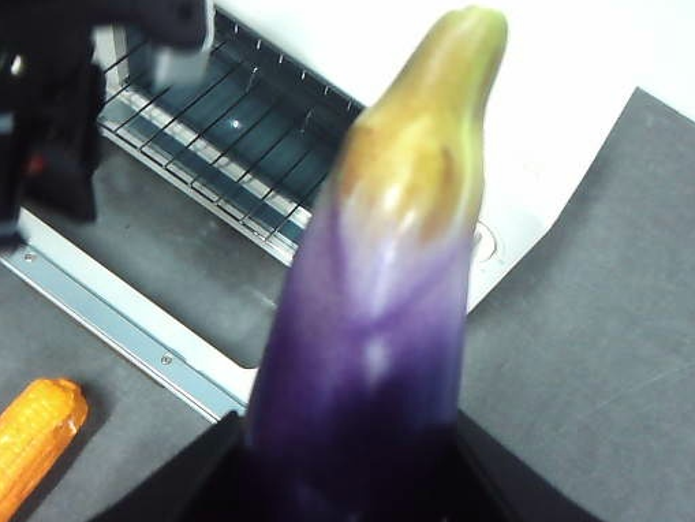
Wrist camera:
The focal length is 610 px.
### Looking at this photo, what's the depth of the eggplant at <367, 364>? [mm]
87 millimeters

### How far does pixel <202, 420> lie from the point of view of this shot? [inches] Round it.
17 inches

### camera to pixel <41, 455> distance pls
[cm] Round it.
37 centimeters

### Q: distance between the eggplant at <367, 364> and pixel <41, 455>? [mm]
356 millimeters

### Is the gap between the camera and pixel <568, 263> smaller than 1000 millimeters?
yes

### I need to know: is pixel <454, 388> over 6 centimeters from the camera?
yes

